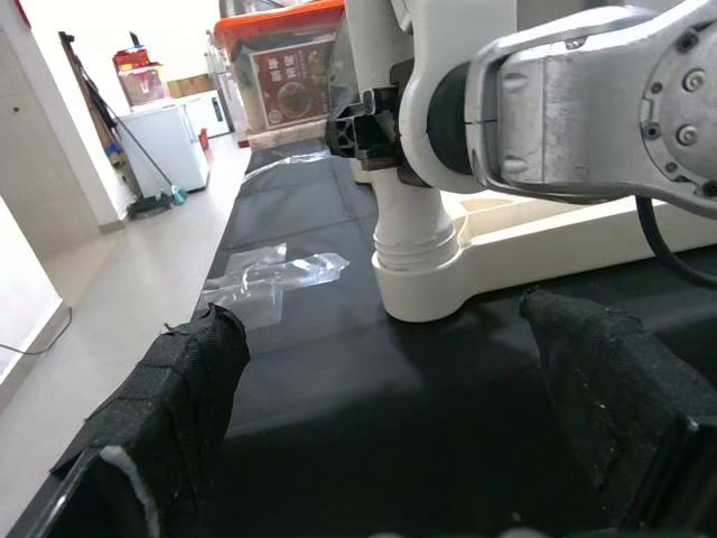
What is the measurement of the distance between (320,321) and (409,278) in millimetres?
76

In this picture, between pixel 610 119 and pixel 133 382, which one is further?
pixel 610 119

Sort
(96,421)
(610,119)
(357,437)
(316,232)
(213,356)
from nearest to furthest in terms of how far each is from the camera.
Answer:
(96,421)
(213,356)
(610,119)
(357,437)
(316,232)

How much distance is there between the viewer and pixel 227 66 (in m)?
1.28

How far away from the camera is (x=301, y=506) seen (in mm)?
237

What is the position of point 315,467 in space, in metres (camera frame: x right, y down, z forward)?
(-0.022, 0.106, 0.242)

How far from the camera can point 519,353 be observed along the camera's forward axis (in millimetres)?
252

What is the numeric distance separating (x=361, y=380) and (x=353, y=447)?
36 millimetres

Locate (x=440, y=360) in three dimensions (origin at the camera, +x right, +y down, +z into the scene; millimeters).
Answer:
(48, 52, 260)

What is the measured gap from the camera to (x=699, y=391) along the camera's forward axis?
6.3 centimetres

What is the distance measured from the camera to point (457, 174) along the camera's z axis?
0.658 feet

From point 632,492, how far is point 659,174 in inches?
3.82

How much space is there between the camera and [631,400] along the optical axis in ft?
0.22

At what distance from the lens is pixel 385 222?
0.28m

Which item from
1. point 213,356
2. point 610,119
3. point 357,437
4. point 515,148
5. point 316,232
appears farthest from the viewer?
point 316,232

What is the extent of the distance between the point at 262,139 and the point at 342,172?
0.64 metres

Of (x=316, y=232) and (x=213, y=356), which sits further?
(x=316, y=232)

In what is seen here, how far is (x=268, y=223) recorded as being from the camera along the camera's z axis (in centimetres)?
53.7

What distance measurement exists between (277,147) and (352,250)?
62.2 centimetres

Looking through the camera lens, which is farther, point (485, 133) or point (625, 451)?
point (485, 133)

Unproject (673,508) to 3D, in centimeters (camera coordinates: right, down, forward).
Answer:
(4.4, 3.3, 6.2)

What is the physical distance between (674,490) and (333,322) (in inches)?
10.27

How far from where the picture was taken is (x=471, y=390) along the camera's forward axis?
0.810 feet
